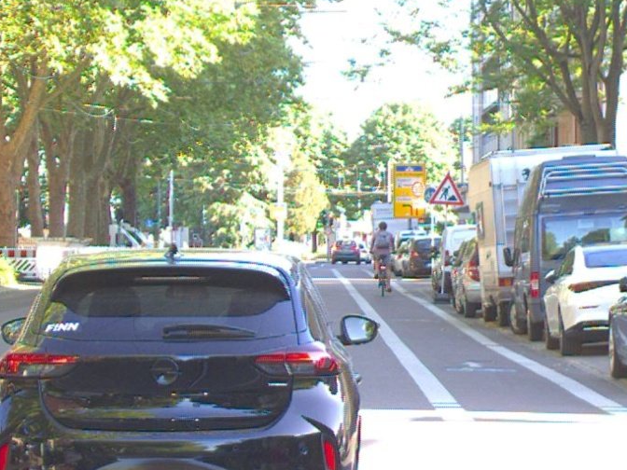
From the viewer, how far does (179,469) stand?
1350 cm

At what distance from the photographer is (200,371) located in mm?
13627

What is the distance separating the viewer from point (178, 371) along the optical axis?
44.6 ft

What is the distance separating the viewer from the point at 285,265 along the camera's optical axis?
14.5 metres

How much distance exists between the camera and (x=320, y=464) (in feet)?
44.4

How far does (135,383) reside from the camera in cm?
1372

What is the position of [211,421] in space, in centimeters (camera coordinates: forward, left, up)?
(1355, 43, -78)

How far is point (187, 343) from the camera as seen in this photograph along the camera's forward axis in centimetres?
1369

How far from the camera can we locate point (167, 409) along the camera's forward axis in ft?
44.6

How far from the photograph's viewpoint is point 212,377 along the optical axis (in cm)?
1360
